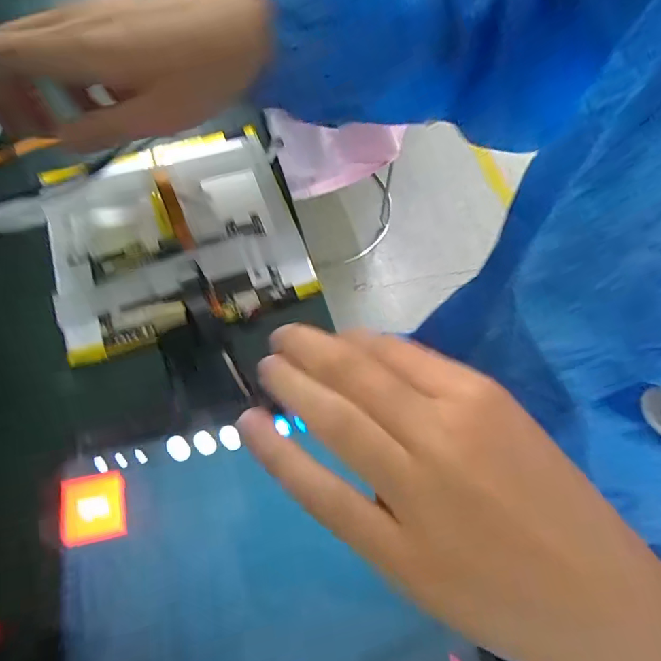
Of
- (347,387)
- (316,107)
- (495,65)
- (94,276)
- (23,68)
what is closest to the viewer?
(347,387)

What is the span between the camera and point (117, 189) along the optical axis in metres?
0.267

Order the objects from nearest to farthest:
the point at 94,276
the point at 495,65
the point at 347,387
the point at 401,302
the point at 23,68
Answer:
the point at 347,387
the point at 23,68
the point at 94,276
the point at 495,65
the point at 401,302

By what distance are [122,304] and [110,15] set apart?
0.411 ft

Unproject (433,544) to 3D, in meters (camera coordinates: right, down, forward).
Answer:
(0.028, 0.059, 0.127)

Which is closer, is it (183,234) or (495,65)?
(183,234)

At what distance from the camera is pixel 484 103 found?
0.340 meters

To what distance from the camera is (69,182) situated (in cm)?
26.4

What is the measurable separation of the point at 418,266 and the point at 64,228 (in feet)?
3.182

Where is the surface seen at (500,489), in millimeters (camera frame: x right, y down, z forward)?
(47, 44, 129)

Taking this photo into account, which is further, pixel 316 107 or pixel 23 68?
pixel 316 107

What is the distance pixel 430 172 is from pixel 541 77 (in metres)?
0.851

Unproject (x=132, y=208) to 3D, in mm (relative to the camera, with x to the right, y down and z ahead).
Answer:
(-112, -69, 261)

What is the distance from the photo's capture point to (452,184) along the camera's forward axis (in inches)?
45.33

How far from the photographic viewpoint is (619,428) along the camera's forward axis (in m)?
0.187

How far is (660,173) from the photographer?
0.184m

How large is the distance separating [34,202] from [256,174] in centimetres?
12.6

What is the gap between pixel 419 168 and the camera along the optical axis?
1.127m

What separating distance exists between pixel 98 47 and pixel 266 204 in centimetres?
10.5

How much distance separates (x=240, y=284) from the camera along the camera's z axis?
9.47 inches

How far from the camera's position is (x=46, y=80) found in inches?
7.85

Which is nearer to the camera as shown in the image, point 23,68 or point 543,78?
point 23,68

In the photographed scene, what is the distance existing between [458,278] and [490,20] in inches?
34.45
